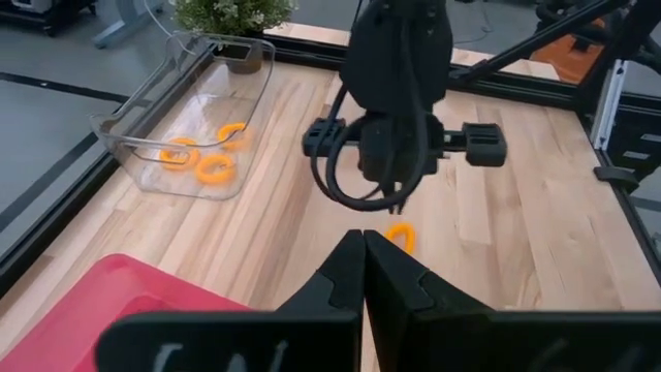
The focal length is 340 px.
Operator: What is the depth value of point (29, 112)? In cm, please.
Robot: 181.9
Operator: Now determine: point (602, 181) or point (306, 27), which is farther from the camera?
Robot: point (306, 27)
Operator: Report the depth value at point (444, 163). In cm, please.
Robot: 52.2
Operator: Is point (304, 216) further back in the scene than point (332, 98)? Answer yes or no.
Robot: No.
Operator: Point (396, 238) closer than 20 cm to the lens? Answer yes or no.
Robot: No.
